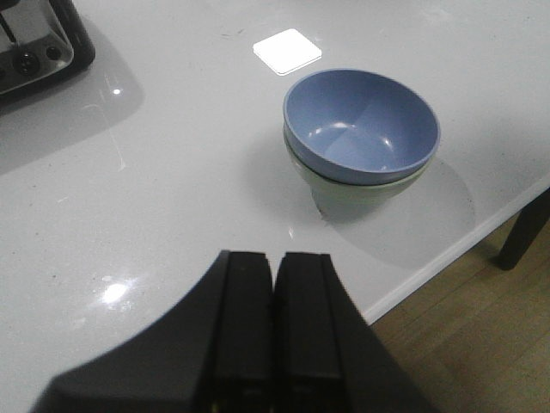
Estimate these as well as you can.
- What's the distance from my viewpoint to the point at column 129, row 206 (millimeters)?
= 401
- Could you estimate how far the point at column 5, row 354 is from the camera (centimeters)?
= 32.0
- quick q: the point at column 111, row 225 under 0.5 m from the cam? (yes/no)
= yes
